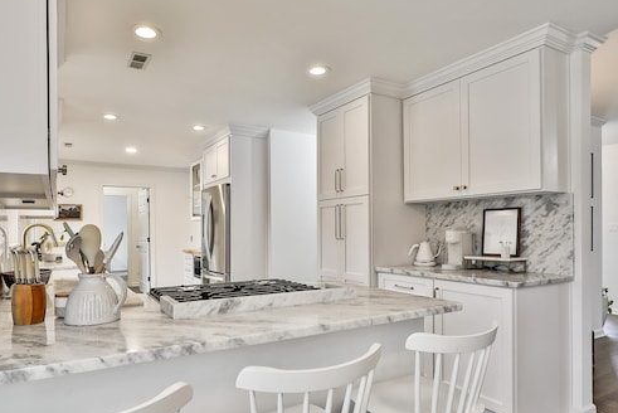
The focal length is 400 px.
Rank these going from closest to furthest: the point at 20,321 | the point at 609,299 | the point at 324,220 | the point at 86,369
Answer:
the point at 86,369, the point at 20,321, the point at 324,220, the point at 609,299

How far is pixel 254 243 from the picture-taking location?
4409 mm

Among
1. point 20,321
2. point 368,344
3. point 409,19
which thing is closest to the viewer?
point 20,321

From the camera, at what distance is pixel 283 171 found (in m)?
4.41

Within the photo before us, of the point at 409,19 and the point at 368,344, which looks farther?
the point at 409,19

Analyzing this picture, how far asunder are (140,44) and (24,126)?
166 cm

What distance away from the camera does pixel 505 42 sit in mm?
2636

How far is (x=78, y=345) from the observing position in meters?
0.97

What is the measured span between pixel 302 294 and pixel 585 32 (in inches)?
92.3

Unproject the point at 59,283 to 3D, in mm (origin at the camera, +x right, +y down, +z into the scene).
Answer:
(-1447, 449, 2216)

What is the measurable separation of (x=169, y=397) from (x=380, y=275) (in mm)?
2527

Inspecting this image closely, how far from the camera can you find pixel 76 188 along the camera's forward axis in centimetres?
614

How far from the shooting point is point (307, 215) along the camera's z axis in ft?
14.8

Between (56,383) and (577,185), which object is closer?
(56,383)

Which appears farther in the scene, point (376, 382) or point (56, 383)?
point (376, 382)

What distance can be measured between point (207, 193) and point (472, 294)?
322cm

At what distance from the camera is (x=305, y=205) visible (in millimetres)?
4501

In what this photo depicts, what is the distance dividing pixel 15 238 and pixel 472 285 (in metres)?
4.19

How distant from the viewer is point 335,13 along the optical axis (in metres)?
2.23

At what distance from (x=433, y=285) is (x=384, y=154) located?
1.10 metres

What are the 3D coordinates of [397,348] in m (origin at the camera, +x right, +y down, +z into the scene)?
(0.36, 0.59, 1.68)

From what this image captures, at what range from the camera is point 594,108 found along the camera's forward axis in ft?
13.8

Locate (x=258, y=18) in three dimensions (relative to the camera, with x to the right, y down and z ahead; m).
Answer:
(-0.28, -1.01, 2.22)
